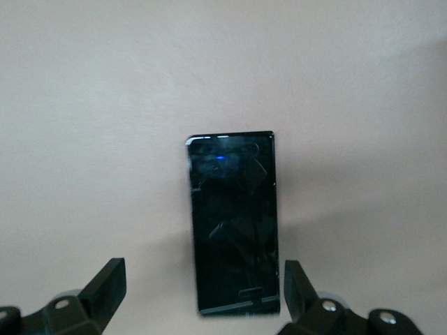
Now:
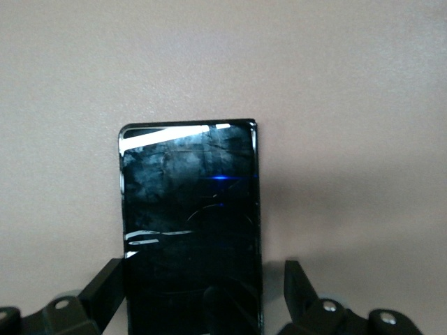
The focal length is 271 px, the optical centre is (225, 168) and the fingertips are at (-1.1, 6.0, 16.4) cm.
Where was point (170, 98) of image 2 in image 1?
[217, 117]
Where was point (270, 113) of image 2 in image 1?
[282, 126]
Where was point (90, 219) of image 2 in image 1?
[167, 200]
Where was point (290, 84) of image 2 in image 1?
[294, 106]
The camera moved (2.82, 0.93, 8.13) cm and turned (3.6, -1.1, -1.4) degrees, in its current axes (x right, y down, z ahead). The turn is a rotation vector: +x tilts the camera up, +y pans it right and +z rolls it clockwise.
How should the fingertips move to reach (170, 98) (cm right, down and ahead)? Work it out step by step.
Same point in image 1: (217, 117)
Lens distortion: small
Corrected for the turn = (217, 117) rotated by (-3.6, 1.1, 1.4) degrees = (223, 134)
Shift in x = 223 - 170 = 53 px
Pixels from centre = 223 - 225 = -2 px
Depth = (focal length * move right - pixels from centre * move ahead) / shift = (271 * 2.82 - (-2) * 8.13) / 53 = (764.22 - (-16.26)) / 53 = 780.48 / 53 = 14.7 cm
Right of the camera = (x - centre x) * depth / focal length = (170 - 225) * 14.7 / 271 = -3.0 cm
Down from the camera = (y - centre y) * depth / focal length = (98 - 168) * 14.7 / 271 = -3.8 cm
From the fingertips = (right, down, depth) - fingertips = (-3.0, -3.8, 14.7) - (-1.1, 6.0, 16.4) = (-1.9, -9.8, -1.7) cm
Between the fingers? no
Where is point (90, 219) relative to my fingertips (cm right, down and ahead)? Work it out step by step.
Same point in image 1: (167, 200)
Lens distortion: small
Corrected for the turn = (167, 200) rotated by (-3.6, 1.1, 1.4) degrees = (171, 216)
Shift in x = 171 - 90 = 81 px
Pixels from centre = 171 - 225 = -54 px
Depth = (focal length * move right - pixels from centre * move ahead) / shift = (271 * 2.82 - (-54) * 8.13) / 81 = (764.22 - (-439.02)) / 81 = 1203.24 / 81 = 14.9 cm
Right of the camera = (x - centre x) * depth / focal length = (90 - 225) * 14.9 / 271 = -7.4 cm
Down from the camera = (y - centre y) * depth / focal length = (219 - 168) * 14.9 / 271 = 2.8 cm
From the fingertips = (right, down, depth) - fingertips = (-7.4, 2.8, 14.9) - (-1.1, 6.0, 16.4) = (-6.3, -3.2, -1.5) cm
Between the fingers? no
